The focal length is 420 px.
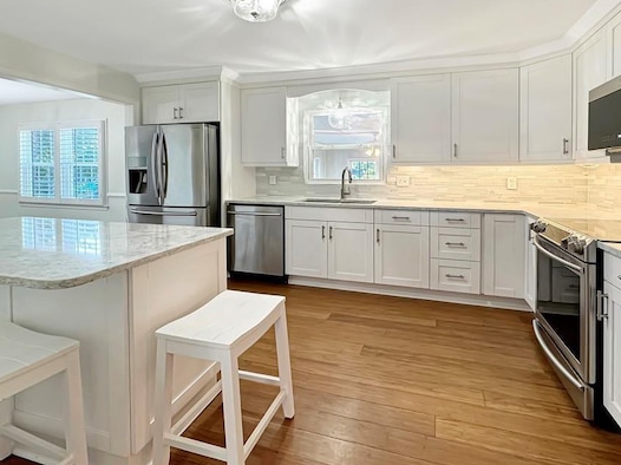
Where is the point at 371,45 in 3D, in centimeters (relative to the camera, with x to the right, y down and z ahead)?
(51, -157, 361)

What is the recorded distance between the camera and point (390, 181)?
15.0ft

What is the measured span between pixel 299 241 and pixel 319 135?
133 cm

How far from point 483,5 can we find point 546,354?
7.48ft

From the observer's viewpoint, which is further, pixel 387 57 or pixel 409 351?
pixel 387 57

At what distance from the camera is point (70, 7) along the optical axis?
9.70ft

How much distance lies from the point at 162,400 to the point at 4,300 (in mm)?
765

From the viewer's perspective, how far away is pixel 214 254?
2.07 meters

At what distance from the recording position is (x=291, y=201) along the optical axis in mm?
4555

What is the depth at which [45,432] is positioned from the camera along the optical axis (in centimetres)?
161

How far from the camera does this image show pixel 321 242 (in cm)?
429

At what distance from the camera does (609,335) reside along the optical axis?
1.79 metres

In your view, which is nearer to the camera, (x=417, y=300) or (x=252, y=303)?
(x=252, y=303)

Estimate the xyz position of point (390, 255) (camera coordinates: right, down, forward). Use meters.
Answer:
(0.77, 0.22, 4.01)

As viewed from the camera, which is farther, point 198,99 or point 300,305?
point 198,99

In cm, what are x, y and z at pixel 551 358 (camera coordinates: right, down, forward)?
(138, 72, 235)

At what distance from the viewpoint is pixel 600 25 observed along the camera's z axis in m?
2.90

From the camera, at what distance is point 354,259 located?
13.7 feet

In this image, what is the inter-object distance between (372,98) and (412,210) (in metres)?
1.49

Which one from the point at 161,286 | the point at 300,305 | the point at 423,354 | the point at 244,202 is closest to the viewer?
the point at 161,286

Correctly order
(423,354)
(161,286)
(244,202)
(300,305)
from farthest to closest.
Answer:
1. (244,202)
2. (300,305)
3. (423,354)
4. (161,286)

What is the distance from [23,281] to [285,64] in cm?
355

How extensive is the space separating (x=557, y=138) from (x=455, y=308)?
169cm
